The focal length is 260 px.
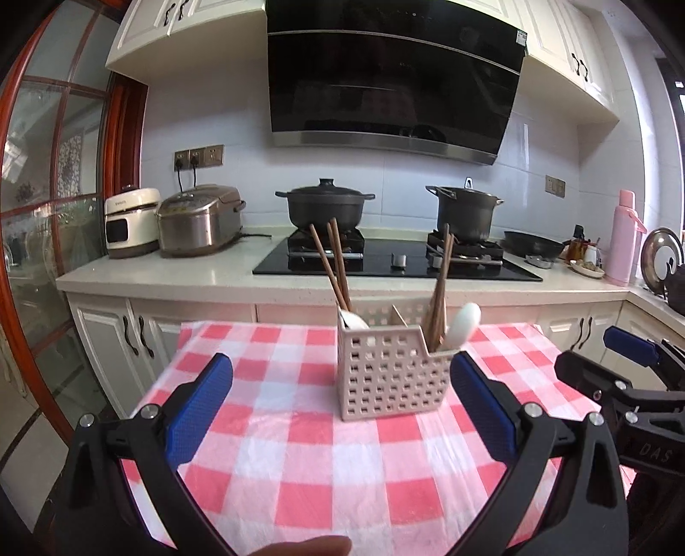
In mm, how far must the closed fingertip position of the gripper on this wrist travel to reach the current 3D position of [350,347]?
147

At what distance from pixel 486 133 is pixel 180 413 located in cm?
115.7

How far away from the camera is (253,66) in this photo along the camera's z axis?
82.1cm

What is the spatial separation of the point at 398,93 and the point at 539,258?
0.810m

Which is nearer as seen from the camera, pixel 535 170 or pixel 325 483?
pixel 325 483

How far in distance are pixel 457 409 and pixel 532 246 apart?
892 millimetres

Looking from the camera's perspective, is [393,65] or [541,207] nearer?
[393,65]

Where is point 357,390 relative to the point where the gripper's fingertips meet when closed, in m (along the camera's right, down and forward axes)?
(0.019, 0.095, 0.165)

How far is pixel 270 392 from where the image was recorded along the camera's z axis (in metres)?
0.364

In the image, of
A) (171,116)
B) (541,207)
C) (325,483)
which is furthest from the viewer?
(541,207)

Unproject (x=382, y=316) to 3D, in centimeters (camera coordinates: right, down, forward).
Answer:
(5.5, 4.8, 35.2)

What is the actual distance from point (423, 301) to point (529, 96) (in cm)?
140.8

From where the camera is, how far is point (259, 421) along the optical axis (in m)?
0.306

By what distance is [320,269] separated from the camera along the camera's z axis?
626 mm

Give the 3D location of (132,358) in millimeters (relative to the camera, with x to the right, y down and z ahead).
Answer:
(-652, 241, 606)

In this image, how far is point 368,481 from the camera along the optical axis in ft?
0.747

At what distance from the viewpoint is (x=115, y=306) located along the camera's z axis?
0.546 meters

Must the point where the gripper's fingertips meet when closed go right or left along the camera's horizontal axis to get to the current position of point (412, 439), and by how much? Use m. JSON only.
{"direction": "right", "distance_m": 0.090}

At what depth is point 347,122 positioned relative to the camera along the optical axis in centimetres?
82.7

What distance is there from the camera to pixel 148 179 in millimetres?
968

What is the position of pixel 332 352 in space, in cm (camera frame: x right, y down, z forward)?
(-1.7, 13.2, 47.8)

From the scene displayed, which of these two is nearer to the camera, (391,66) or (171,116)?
(391,66)

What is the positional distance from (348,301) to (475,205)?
23.83 inches

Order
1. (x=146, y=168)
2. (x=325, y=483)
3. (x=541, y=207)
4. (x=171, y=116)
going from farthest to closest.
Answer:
(x=541, y=207) → (x=146, y=168) → (x=171, y=116) → (x=325, y=483)

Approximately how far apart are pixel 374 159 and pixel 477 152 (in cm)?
43.5

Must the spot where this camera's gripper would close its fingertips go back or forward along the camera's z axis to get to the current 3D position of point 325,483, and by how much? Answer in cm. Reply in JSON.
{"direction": "forward", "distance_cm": 9.5}

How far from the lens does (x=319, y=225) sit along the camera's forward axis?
72.3cm
